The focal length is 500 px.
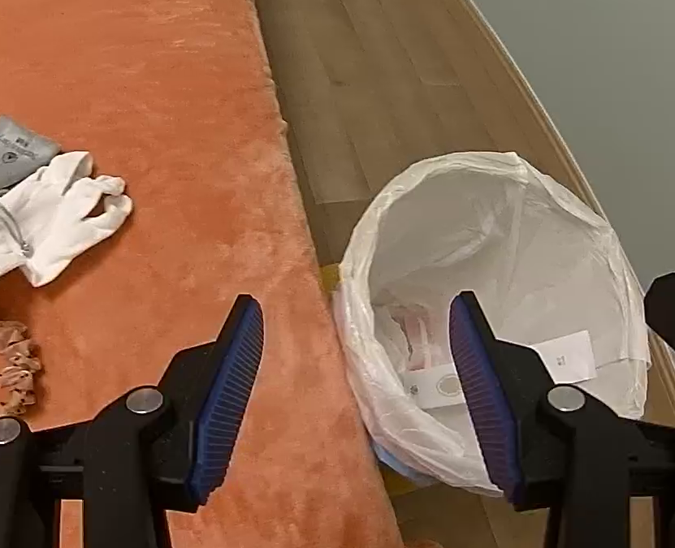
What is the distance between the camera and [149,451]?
7.9cm

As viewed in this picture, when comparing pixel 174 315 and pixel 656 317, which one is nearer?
pixel 656 317

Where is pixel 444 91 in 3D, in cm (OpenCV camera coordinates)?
(27.0, -45.2, 117.2)

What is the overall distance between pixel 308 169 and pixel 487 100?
1.812 ft

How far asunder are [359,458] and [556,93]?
1.08 metres

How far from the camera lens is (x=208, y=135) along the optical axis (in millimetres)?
366

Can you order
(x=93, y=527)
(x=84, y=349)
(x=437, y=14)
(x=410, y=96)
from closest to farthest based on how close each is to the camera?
(x=93, y=527), (x=84, y=349), (x=410, y=96), (x=437, y=14)

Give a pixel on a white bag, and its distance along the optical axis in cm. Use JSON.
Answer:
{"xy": [523, 231], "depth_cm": 42.9}

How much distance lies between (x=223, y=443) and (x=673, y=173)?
1.03 m

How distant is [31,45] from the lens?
35.8 cm

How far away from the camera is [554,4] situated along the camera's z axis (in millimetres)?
987

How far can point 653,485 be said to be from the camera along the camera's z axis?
2.74 inches

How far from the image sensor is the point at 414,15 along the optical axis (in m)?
1.28

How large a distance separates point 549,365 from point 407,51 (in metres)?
1.03

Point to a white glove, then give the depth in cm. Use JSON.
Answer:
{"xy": [43, 222], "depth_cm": 28.6}

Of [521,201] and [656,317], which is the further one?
[521,201]

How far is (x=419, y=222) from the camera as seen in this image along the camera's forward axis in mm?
413

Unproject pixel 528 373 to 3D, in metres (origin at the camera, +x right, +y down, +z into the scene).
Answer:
(0.037, 0.021, 0.093)

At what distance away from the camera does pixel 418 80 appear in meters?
1.17
